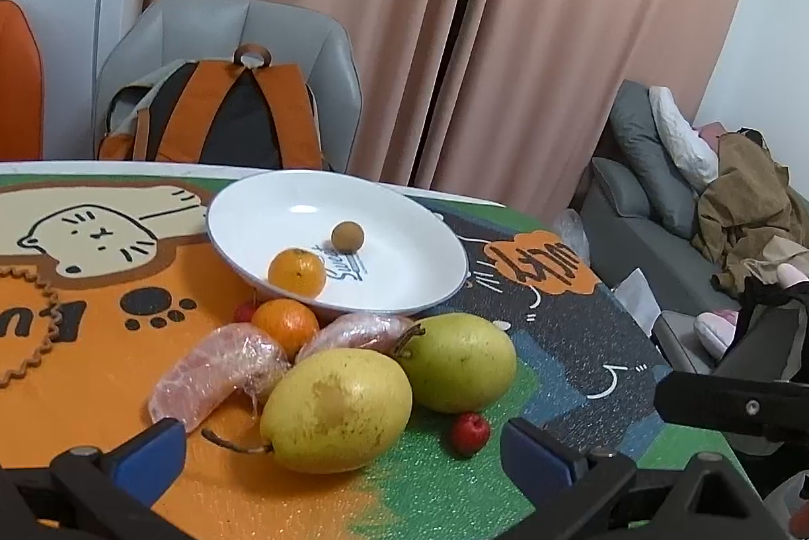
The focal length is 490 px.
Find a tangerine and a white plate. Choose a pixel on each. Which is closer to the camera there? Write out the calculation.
Tangerine: pixel (285, 319), depth ≈ 28.3 cm
White plate: pixel (410, 263), depth ≈ 41.5 cm
Comparison: 28.3 < 41.5
Closer to the camera: tangerine
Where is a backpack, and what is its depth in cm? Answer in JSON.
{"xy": [223, 113], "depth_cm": 70.3}
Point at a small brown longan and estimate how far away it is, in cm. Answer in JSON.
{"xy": [348, 235], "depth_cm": 40.2}
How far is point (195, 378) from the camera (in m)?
0.249
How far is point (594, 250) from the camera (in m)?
1.876
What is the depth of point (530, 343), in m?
0.381
